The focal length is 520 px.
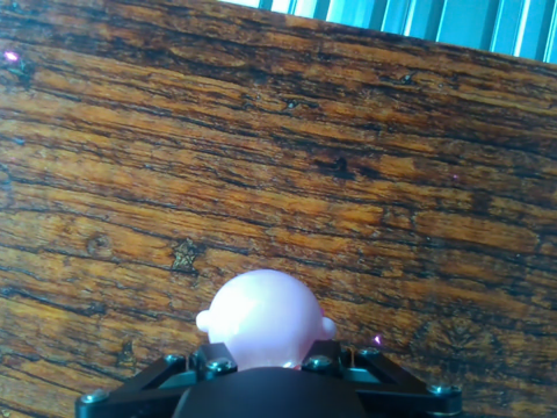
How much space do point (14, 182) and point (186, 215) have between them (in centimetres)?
12.2

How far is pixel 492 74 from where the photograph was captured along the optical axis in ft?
1.22

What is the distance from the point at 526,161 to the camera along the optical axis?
1.206ft

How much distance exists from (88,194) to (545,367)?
0.34 meters

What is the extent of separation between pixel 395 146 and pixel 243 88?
11.5 centimetres

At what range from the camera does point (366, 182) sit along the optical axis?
367 millimetres

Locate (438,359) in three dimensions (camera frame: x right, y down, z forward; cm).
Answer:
(10.9, 10.2, 35.9)

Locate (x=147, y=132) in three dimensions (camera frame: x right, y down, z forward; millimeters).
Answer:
(-92, -54, 370)

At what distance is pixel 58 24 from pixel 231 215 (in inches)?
7.20

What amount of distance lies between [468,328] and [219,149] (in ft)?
0.69

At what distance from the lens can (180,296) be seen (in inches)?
14.29

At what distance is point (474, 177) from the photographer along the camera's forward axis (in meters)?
0.37

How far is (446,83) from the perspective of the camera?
37.1 cm

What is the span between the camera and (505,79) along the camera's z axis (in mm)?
371

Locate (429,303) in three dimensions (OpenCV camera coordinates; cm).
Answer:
(10.4, 6.5, 36.2)

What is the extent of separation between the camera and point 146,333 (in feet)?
1.19

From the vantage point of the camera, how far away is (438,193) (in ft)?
1.20

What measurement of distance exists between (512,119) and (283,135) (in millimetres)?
161
